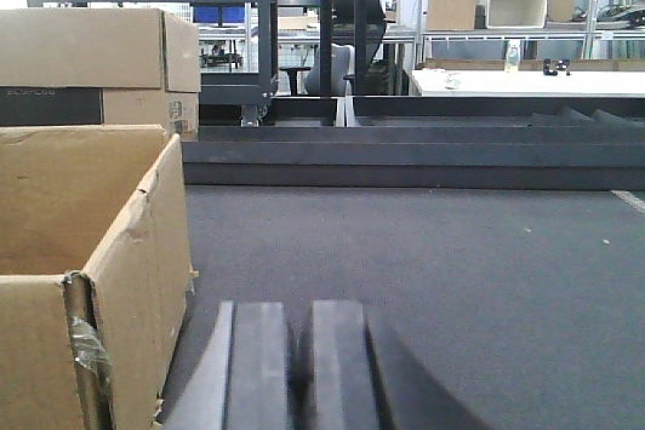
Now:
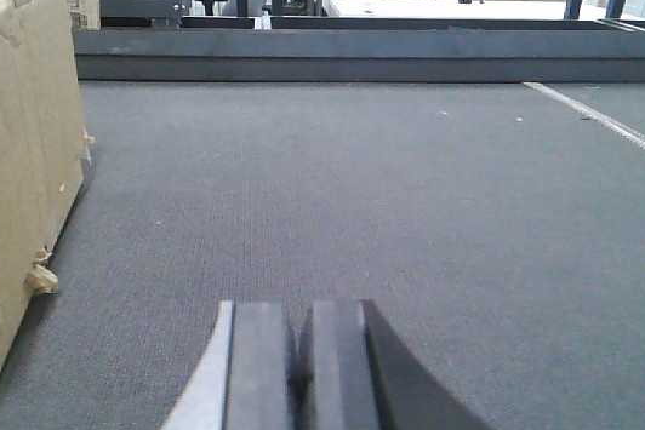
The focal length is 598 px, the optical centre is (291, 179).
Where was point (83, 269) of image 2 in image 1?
hidden
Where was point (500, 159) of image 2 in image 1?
[585, 295]
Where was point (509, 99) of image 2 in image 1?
[596, 215]
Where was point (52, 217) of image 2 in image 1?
[164, 365]
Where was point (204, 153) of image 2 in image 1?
[293, 277]
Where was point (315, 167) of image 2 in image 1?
[399, 299]
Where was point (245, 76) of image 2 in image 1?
[330, 182]
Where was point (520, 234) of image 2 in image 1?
[605, 395]
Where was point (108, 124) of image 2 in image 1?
[206, 238]
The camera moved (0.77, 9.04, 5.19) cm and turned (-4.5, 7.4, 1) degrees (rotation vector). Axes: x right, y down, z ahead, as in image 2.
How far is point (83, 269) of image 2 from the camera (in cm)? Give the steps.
Same point in image 1: hidden, so can't triangulate
Depth: about 43.5 cm
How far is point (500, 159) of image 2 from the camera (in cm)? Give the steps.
Same point in image 1: (585, 295)
Lens distortion: small
With the camera's turn undone = (585, 295) rotated by (4.5, -7.4, -1) degrees = (493, 238)
Parallax in y = 238 - 159 = 79 px
Pixels from centre = 238 - 179 = 59 px
Depth = (focal length * move down - pixels from centre * move ahead) / parallax = (598 * 9.04 - 59 * 5.19) / 79 = (5405.92 - 306.21) / 79 = 5099.71 / 79 = 64.6 cm
